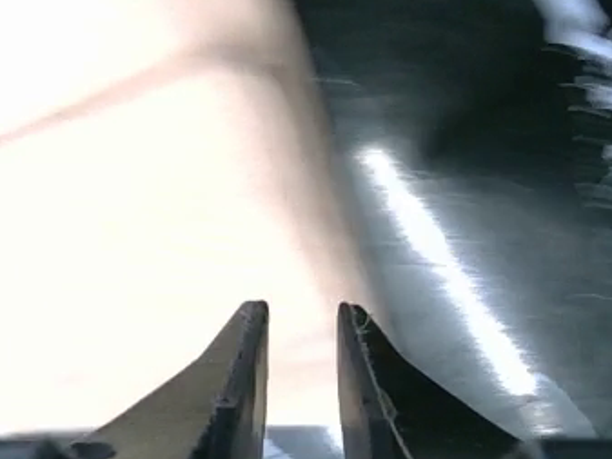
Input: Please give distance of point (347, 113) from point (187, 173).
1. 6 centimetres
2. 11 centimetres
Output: 1. 6 centimetres
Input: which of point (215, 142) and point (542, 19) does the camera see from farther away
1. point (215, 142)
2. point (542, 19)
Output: 1. point (215, 142)
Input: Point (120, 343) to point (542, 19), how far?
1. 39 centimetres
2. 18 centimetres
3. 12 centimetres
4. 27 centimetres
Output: 2. 18 centimetres
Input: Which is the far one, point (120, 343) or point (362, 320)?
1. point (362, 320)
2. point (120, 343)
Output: 2. point (120, 343)
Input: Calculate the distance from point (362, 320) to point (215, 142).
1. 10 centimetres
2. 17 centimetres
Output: 1. 10 centimetres
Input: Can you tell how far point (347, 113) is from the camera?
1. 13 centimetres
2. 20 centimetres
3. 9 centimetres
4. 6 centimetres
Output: 2. 20 centimetres
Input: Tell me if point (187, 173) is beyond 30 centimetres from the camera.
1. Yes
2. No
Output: 2. No
